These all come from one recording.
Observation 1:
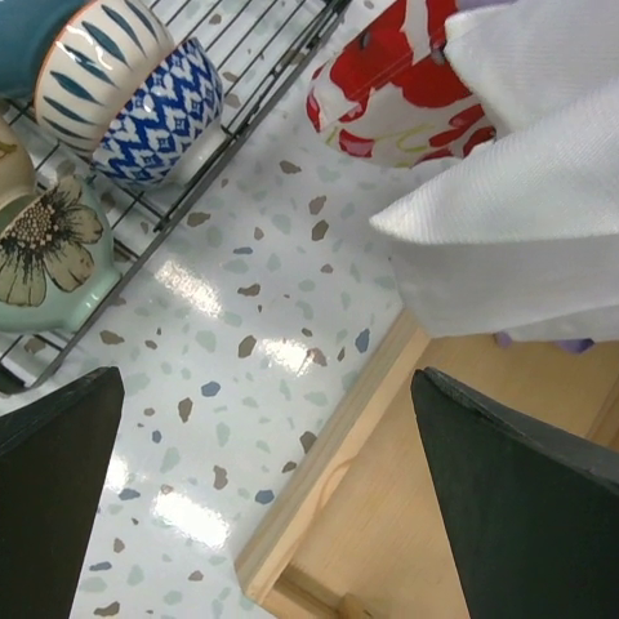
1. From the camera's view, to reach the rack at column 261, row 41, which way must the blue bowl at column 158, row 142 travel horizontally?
right
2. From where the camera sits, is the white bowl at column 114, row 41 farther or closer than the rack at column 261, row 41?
closer
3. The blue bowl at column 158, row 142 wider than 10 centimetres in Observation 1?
no
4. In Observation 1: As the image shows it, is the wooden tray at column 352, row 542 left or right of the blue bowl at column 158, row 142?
right
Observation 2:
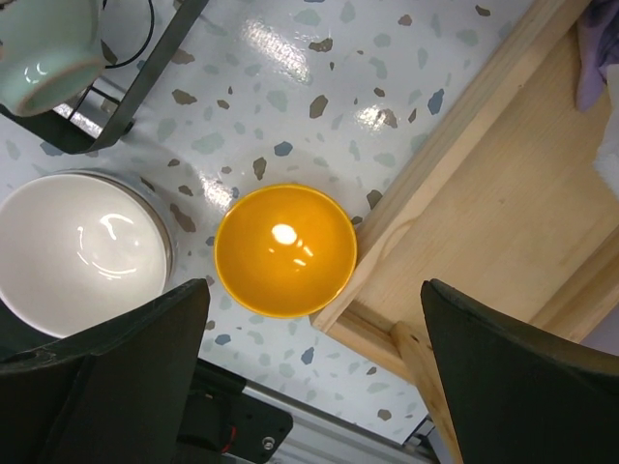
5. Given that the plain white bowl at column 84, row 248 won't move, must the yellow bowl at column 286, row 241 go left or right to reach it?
left
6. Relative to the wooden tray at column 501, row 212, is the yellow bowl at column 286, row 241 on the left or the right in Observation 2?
left
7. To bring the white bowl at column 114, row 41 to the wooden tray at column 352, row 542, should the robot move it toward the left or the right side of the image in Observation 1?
right
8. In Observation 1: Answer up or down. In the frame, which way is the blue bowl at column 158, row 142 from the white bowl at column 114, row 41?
down
